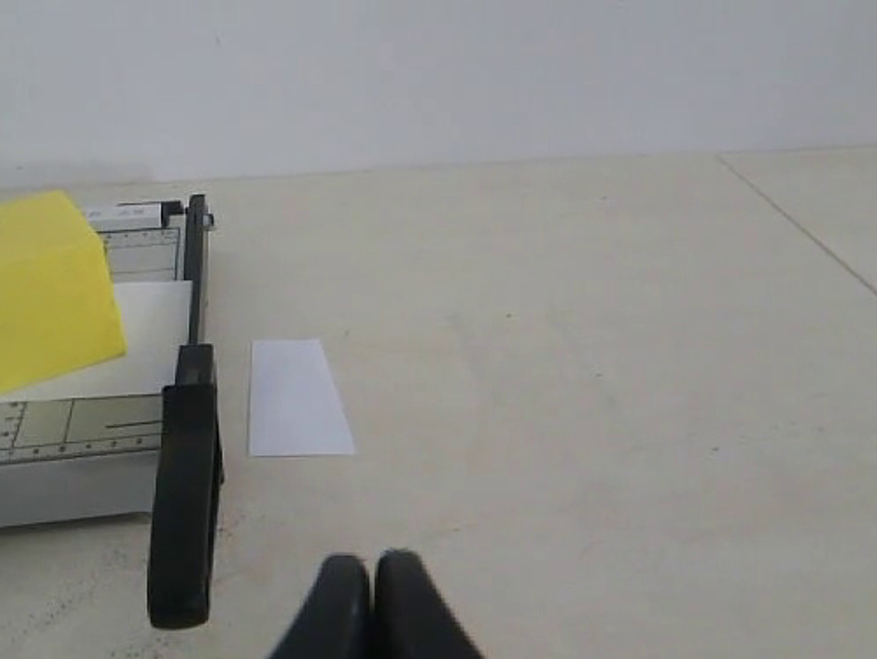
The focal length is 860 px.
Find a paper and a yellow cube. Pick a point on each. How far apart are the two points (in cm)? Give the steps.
Paper: at (296, 410), depth ≈ 42.4 cm
Yellow cube: at (23, 262), depth ≈ 35.6 cm
Difference across the image ≈ 12.3 cm
Depth difference = 42.4 − 35.6 = 6.8 cm
Total distance = √(difference across the image² + depth difference²) = √(12.3² + 6.8²) = 14.1 cm
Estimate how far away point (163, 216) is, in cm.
52.8
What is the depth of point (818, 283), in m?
0.521
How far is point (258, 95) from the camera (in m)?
0.623
